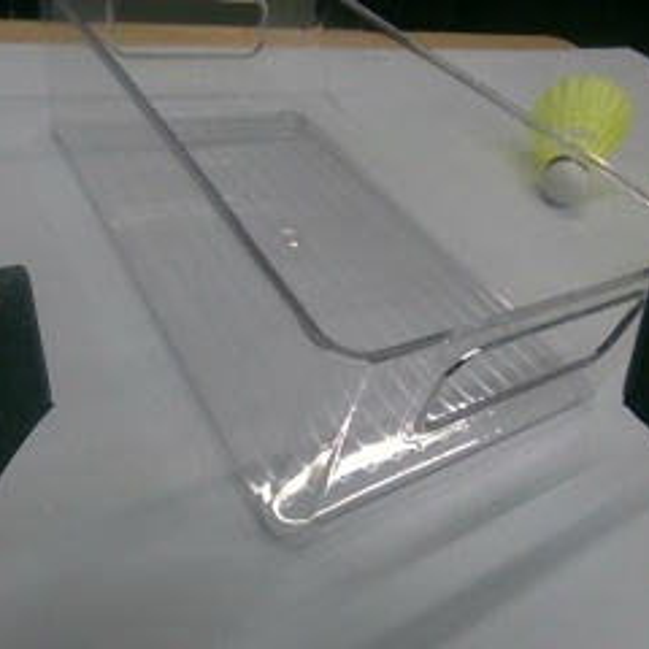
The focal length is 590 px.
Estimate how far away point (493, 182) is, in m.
0.358
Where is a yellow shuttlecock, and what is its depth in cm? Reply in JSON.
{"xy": [585, 109], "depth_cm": 36.5}
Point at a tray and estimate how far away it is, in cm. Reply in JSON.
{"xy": [393, 306], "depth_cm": 25.6}
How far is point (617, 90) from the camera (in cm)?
36.8
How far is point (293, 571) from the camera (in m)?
0.161
